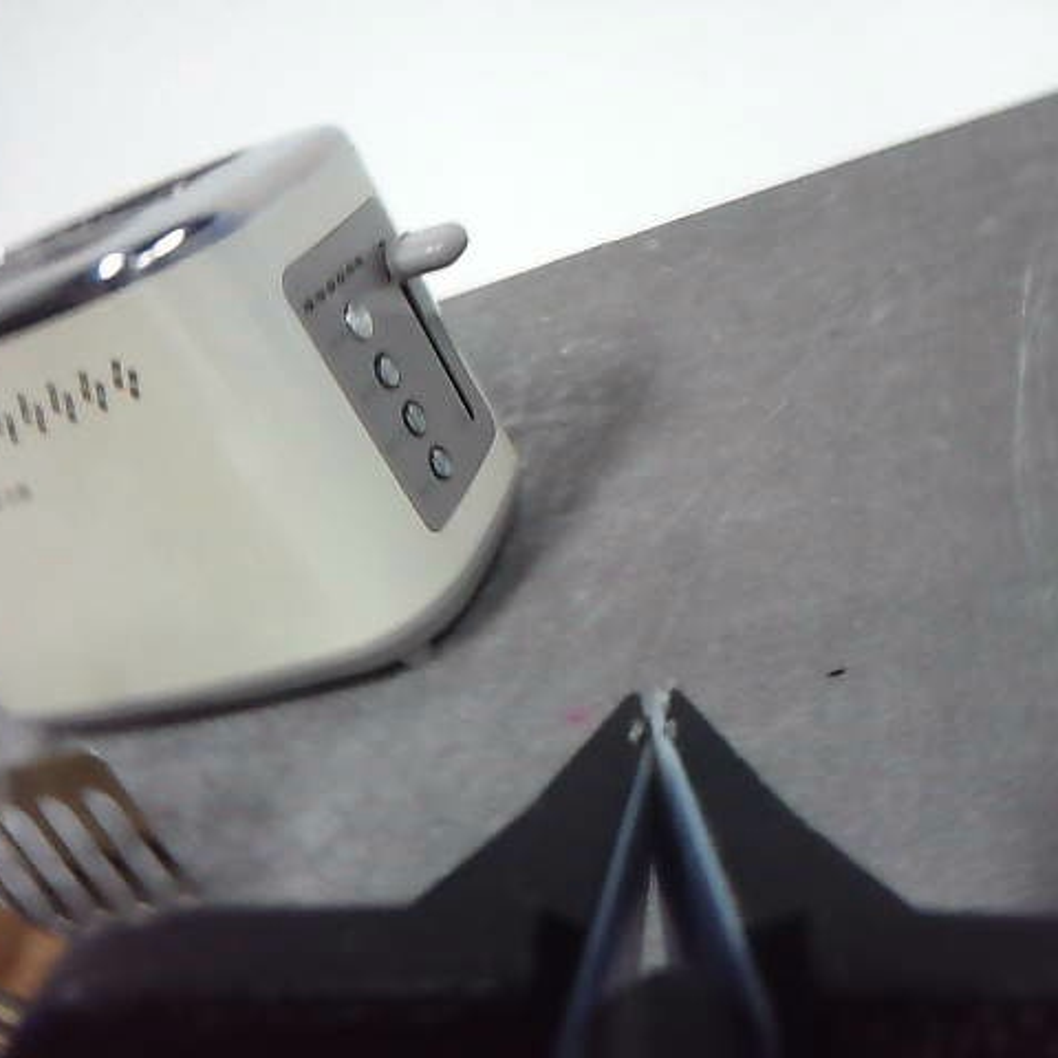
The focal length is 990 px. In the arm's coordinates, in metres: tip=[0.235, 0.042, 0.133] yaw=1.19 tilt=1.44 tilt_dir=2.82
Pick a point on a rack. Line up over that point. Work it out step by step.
Rack: at (54, 838)
Where the gripper would land: below the image
Offset right in the image ≈ -0.257 m
Offset up in the image ≈ 0.152 m
Image right, in the arm's axes = (cos(yaw), sin(yaw)) = (cos(1.19), sin(1.19)) = (0.372, 0.928)
Image up, in the arm's axes = (-sin(yaw), cos(yaw)) = (-0.928, 0.372)
Move = offset right × image right + offset up × image up = -0.257 × (0.372, 0.928) + 0.152 × (-0.928, 0.372) = (-0.237, -0.182) m
Goal = tip + move = (0.235, 0.042) + (-0.237, -0.182) = (-0.002, -0.140) m
Distance to move = √((-0.237)² + (-0.182)²) = 0.299 m
Lined up before the move (within 0.02 m)? 0.299 ≥ 0.02, so no
